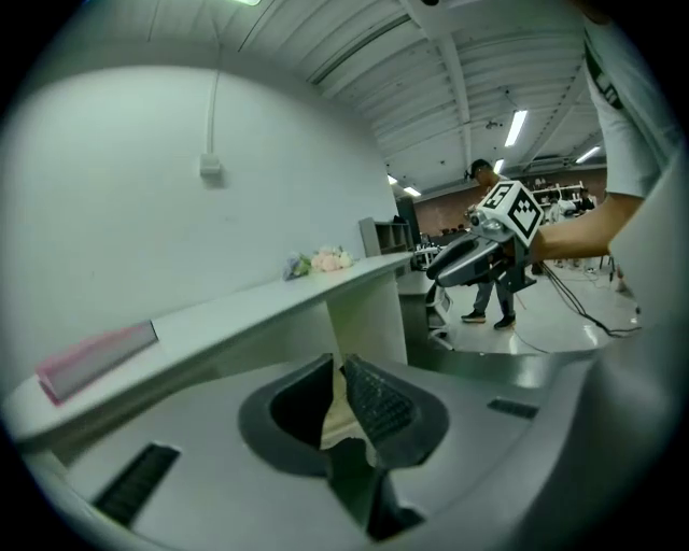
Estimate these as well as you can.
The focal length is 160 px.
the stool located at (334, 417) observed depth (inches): 12.8
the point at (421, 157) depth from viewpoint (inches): 117.3
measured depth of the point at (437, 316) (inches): 45.3
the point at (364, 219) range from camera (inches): 47.7
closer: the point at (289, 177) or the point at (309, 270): point at (309, 270)
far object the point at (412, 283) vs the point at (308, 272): point at (412, 283)
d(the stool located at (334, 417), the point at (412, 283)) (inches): 46.7
